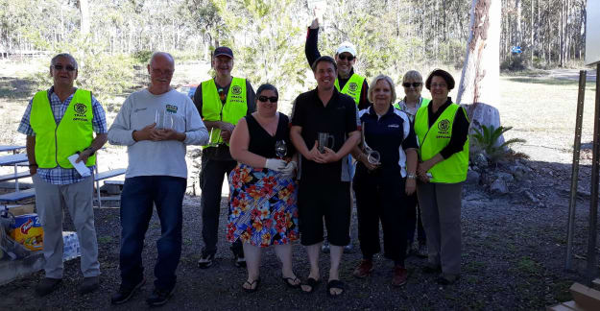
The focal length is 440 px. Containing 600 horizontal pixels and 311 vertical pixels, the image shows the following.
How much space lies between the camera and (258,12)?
32.3 ft

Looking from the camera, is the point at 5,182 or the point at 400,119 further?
the point at 5,182

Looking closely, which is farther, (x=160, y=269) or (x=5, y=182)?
(x=5, y=182)

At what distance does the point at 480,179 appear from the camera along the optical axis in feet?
24.1

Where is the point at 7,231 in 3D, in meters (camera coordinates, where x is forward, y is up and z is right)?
(4.20, -0.72, -2.76)

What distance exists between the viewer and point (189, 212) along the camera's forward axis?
6621 millimetres

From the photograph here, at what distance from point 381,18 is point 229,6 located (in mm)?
14945

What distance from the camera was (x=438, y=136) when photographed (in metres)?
3.79

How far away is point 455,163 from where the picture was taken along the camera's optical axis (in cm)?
375

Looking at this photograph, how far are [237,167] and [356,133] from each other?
103cm

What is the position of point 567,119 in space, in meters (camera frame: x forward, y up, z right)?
(15.20, 1.23, 9.15)

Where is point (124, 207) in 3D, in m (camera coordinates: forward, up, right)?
(3.53, -0.42, -1.40)

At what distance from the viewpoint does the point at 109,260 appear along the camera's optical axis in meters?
4.63

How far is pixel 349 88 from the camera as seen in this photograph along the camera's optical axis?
4.47 metres

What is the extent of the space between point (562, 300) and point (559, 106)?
18.2 metres

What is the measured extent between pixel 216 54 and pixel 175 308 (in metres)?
2.23

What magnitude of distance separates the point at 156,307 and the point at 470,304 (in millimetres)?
2478

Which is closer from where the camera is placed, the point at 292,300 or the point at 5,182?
the point at 292,300

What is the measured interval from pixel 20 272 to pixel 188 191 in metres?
3.98

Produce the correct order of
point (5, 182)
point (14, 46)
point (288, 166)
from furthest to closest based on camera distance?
point (14, 46) → point (5, 182) → point (288, 166)

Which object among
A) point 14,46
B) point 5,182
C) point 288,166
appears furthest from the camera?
point 14,46

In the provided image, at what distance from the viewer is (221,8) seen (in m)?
9.70

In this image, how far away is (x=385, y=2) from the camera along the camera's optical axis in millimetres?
39188
